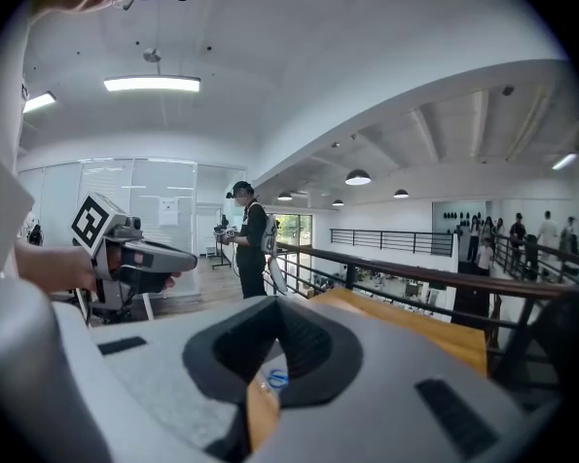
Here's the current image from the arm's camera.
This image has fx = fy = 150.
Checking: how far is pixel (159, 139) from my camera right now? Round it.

About 1.7 m

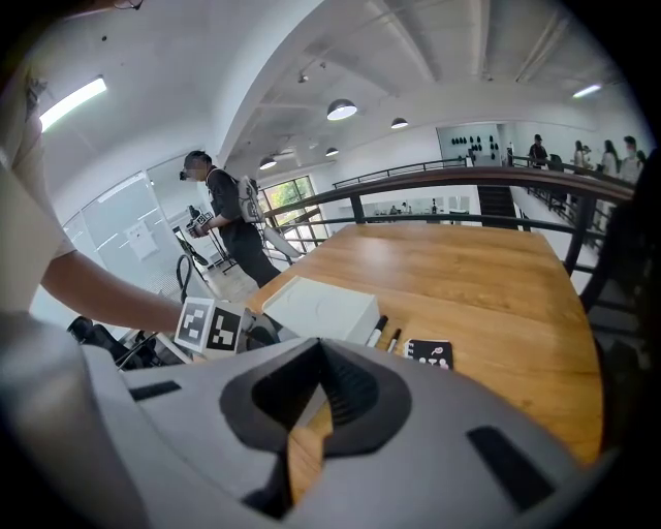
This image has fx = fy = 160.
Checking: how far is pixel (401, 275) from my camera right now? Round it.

About 0.4 m

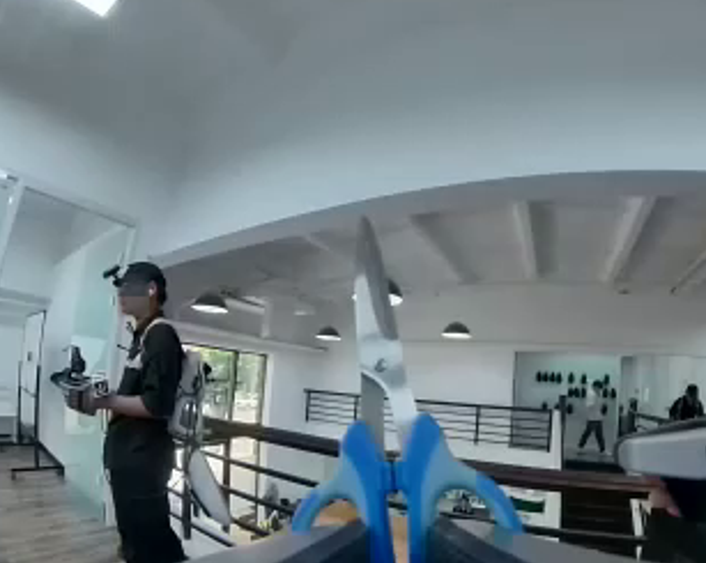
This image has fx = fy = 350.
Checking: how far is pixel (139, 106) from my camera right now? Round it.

About 2.6 m

